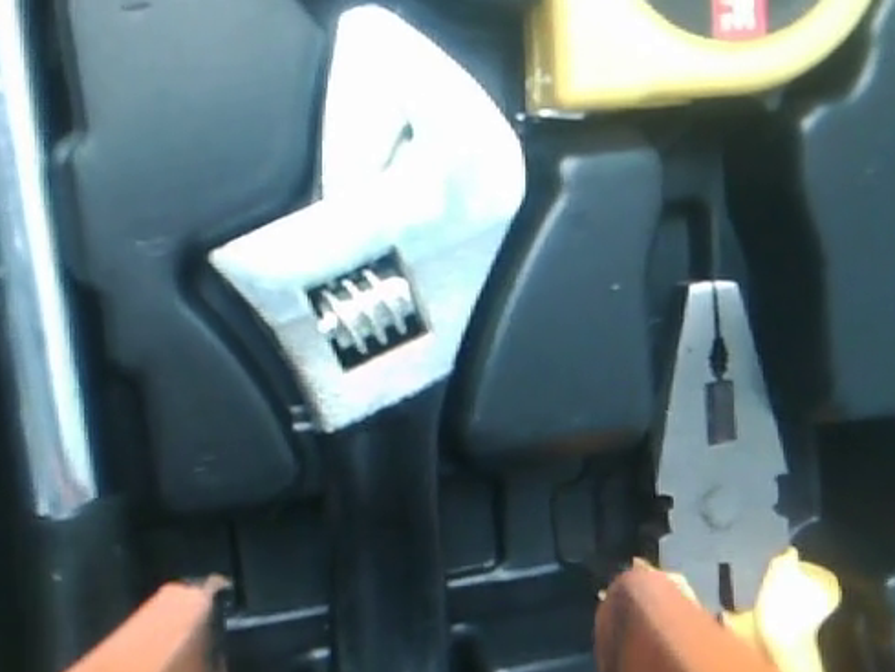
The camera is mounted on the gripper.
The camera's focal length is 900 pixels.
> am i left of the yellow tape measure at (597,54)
Yes
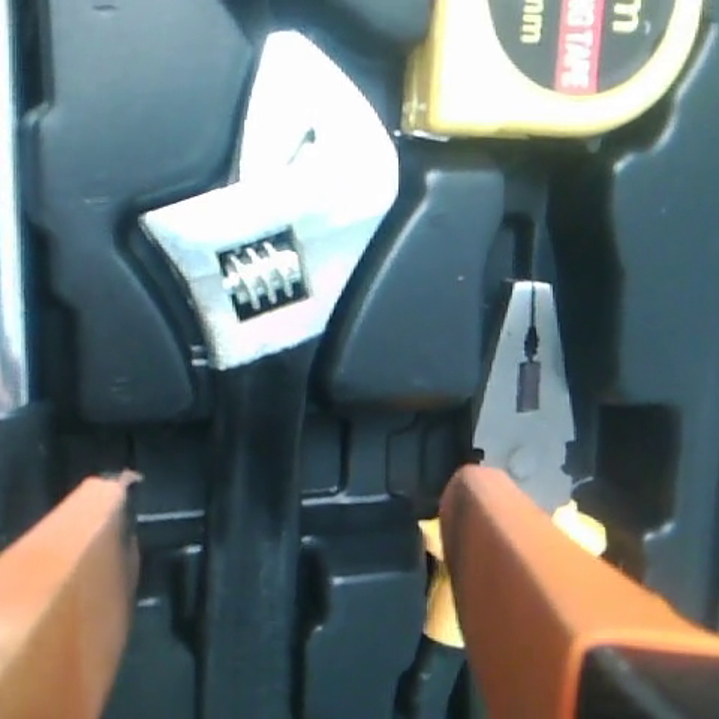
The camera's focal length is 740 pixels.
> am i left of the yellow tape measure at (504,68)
Yes
